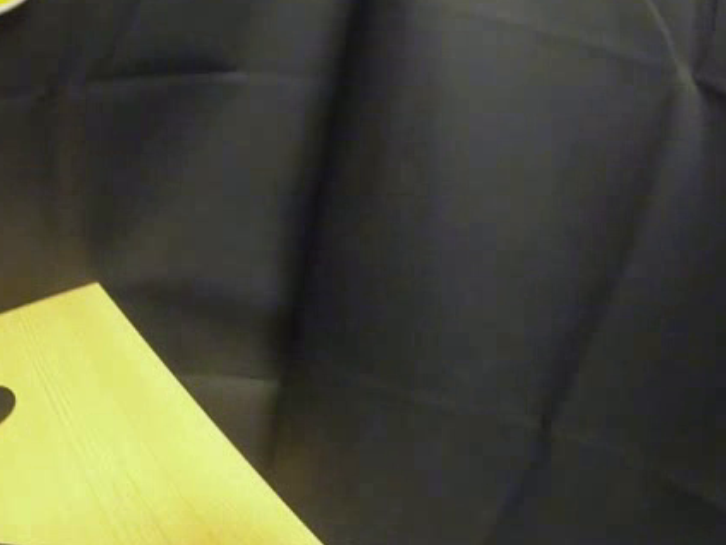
The range from the camera to pixel column 606, row 456 is 0.43 meters.
Of pixel column 365, row 496 and pixel column 588, row 65, the one in front from the camera's view is pixel column 588, row 65.
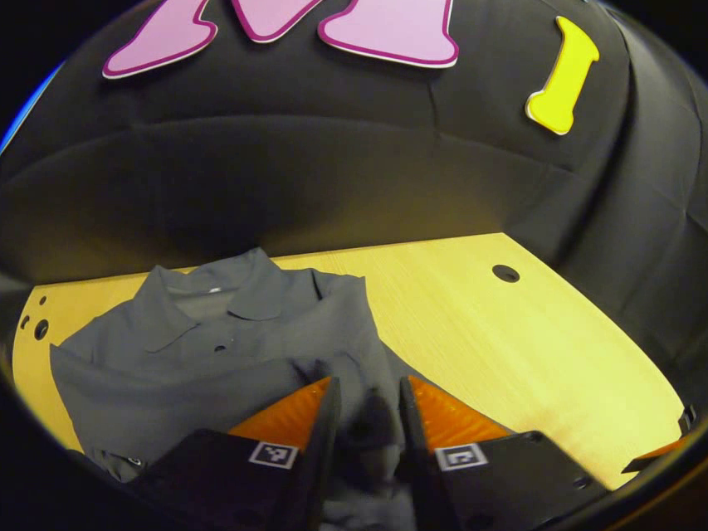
The range from the camera to pixel column 579, row 168 is 0.39 meters.
Of pixel column 474, row 234 and pixel column 556, row 284, the one in front from the camera's view is pixel column 556, row 284.
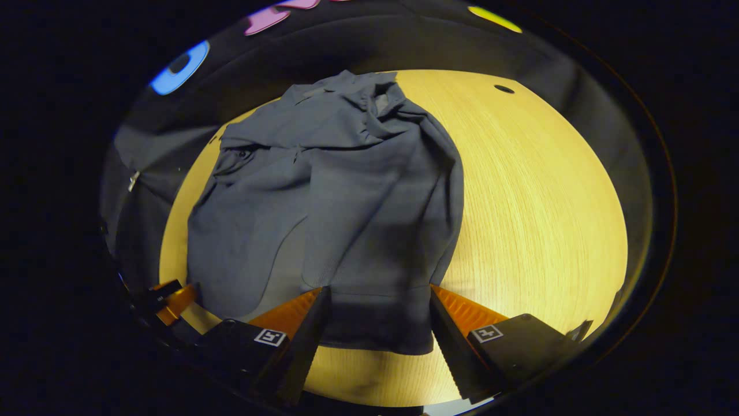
The range from the camera to pixel column 488, row 145 is 0.19 meters.
Of pixel column 381, row 179 and pixel column 222, row 188, the one in front from the camera's view is pixel column 381, row 179.
